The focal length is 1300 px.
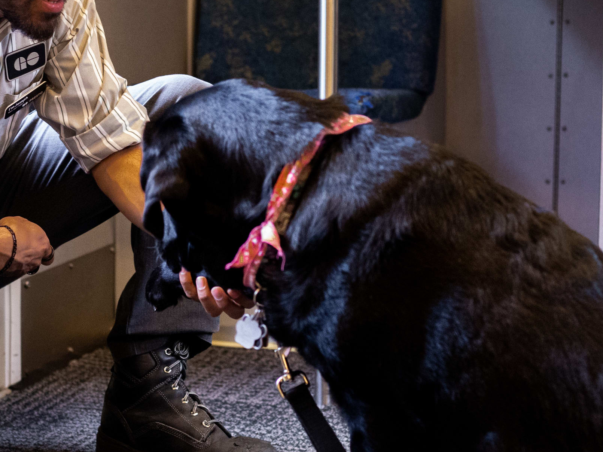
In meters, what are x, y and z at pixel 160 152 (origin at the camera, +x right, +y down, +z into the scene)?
(-0.18, -0.09, 1.65)

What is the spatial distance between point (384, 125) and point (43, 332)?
5.20 feet

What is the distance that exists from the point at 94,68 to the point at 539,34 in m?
1.75

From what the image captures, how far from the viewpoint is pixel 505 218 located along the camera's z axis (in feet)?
5.13

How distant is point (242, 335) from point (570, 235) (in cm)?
81

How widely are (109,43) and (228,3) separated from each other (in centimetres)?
58

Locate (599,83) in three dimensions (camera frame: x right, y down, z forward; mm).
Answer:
(845, -405, 3709)

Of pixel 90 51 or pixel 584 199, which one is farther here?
pixel 584 199

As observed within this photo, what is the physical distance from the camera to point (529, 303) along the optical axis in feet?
4.97

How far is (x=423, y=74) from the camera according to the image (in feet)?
11.9

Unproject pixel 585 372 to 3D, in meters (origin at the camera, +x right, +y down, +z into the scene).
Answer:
(0.32, 0.17, 1.49)

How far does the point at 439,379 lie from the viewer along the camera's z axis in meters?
1.53

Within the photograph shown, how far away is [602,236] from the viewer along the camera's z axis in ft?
9.69

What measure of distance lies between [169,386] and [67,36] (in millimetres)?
659

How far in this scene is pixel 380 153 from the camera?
1.58 m

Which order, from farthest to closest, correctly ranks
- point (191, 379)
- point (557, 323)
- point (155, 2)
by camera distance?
point (155, 2) > point (191, 379) > point (557, 323)

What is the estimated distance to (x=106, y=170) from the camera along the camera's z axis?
7.68ft

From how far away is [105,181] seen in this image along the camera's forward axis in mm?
2344

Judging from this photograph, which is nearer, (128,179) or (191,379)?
(128,179)

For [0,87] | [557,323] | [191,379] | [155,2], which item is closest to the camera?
[557,323]

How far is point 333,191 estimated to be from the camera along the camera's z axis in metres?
1.56

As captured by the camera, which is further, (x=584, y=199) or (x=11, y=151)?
(x=584, y=199)

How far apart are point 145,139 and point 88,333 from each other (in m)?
1.63
